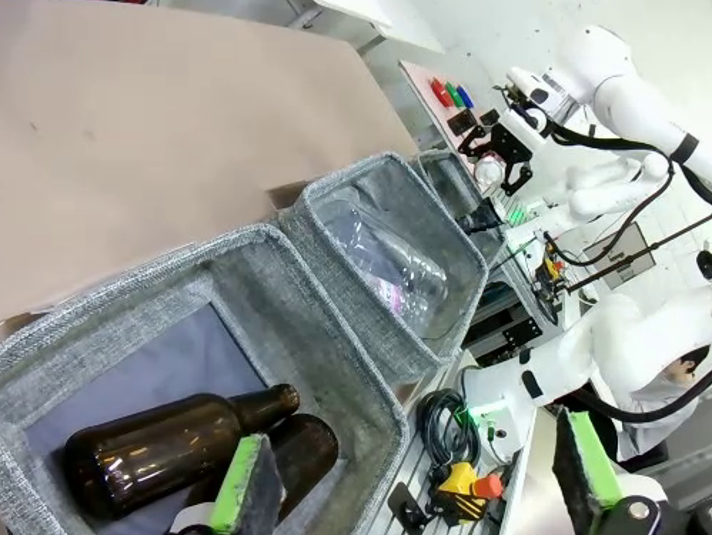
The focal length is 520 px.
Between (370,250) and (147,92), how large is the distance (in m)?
0.356

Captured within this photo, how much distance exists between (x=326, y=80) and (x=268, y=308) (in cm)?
57.6

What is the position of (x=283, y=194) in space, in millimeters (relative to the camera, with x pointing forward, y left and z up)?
(609, 87, 87)

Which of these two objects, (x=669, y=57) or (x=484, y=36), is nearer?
(x=669, y=57)

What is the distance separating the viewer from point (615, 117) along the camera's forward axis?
0.704 metres

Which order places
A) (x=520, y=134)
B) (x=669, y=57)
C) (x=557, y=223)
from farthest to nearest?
(x=669, y=57) > (x=557, y=223) > (x=520, y=134)

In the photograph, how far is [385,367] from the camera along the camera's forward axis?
1.602 feet

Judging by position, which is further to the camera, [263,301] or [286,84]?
[286,84]

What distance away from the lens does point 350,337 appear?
1.400 feet

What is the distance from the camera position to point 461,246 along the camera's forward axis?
28.50 inches

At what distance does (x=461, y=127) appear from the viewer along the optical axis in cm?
212.3

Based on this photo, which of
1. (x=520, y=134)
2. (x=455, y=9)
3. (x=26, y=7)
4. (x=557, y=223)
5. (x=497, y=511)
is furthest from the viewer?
(x=455, y=9)

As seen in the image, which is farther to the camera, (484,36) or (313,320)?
(484,36)

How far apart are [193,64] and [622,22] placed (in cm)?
342.6

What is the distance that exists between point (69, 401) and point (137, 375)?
0.061 metres

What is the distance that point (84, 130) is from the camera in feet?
1.310

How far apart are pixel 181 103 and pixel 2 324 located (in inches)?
13.18

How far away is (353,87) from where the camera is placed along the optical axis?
0.983 meters

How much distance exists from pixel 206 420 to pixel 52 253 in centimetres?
16.5

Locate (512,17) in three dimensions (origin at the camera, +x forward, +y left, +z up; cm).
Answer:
(325.0, -107.2, 178.1)

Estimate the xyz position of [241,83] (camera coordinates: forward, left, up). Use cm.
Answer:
(65.3, 15.4, 24.6)

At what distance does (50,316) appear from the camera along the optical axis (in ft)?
0.746

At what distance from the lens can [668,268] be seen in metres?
3.077
